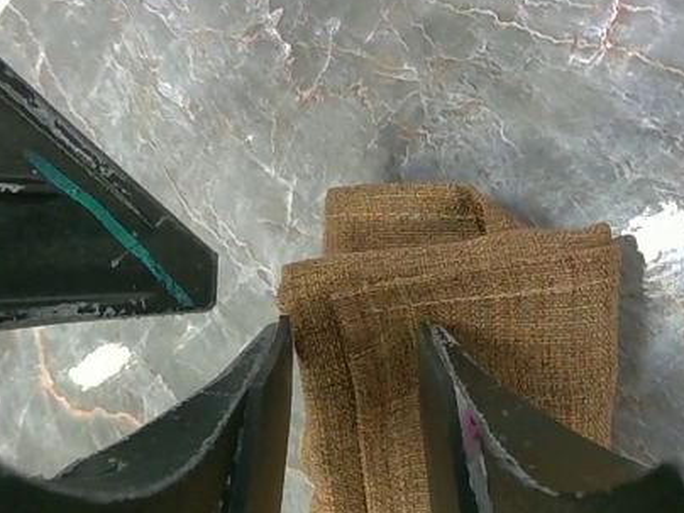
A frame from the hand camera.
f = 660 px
What's the depth to the spot at (x=447, y=88)?
A. 13.3 inches B. 3.9 inches C. 7.2 inches
C
Tell me the distance from the viewpoint to the spot at (x=493, y=432).
A. 1.0 inches B. 1.9 inches C. 6.1 inches D. 3.4 inches
D
Would you say the spot at (x=122, y=97) or the spot at (x=349, y=435) is farther from the camera?
A. the spot at (x=349, y=435) B. the spot at (x=122, y=97)
B
What depth does the camera see the spot at (x=485, y=60) at?
A. 7.0 inches B. 3.7 inches
A
In this picture, how far from the camera is the spot at (x=70, y=41)?
A. 5.5 inches B. 11.3 inches
B
Roughly how far is the spot at (x=70, y=41) from the spot at (x=493, y=432) in the actual scene?
A. 5.0 inches B. 10.6 inches
B
